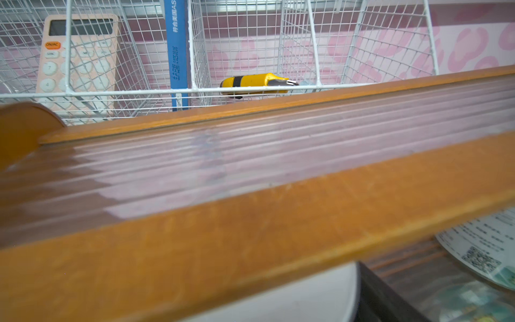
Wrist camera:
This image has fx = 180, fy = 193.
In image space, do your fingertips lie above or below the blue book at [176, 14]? Below
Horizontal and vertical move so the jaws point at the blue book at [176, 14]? 2.4 inches left, 4.8 inches up
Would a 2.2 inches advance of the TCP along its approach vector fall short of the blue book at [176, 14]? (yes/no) Yes
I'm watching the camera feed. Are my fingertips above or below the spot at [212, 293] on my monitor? Above
